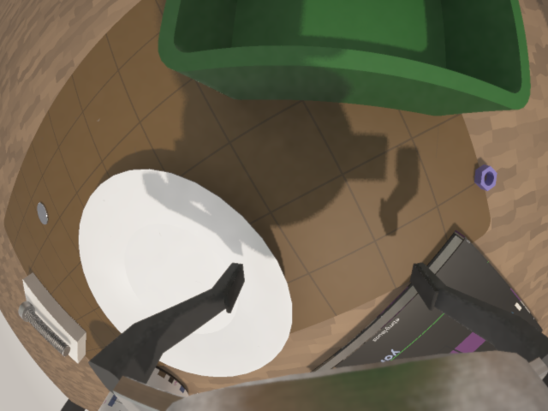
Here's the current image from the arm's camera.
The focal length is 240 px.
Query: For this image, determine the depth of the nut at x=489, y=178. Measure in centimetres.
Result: ~10.0 centimetres
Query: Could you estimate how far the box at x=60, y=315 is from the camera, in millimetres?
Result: ~180 millimetres
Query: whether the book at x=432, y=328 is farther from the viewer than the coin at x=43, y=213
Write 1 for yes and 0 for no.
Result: 0
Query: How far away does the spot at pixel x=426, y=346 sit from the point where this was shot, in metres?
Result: ~0.126 metres
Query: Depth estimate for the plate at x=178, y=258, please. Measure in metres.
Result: ~0.135 metres
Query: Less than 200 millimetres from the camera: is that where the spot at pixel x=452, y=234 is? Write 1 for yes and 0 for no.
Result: 1
